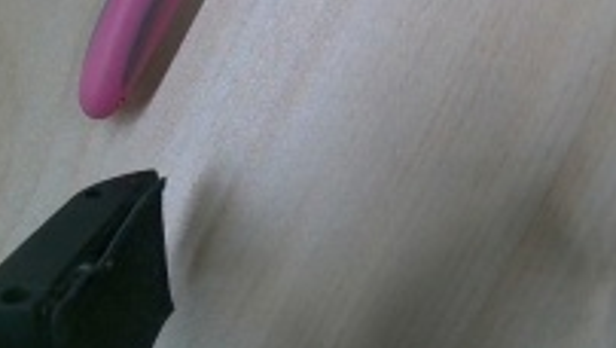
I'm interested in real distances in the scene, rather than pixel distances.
The spot at pixel (7, 322) from the spot at pixel (385, 346), distance? Tell me briefly. Looks like 7.1 centimetres.
So how far away from us is the spot at pixel (385, 346) in this picture? Answer in a sentence. It's roughly 11.8 centimetres from the lens.
If I'm looking through this camera, how far away is the spot at pixel (154, 93)? Answer in a sentence. Its depth is about 12.0 centimetres.
Could you estimate how far the spot at pixel (53, 32) is from the camera? Tell me briefly. About 12.2 centimetres from the camera.
What's the z-distance of the spot at pixel (144, 273) from the camera? Tell me briefly. Close to 8.7 centimetres.
The spot at pixel (93, 145) and the spot at pixel (7, 322): which one is nearer to the camera? Answer in a sentence. The nearer one is the spot at pixel (7, 322).
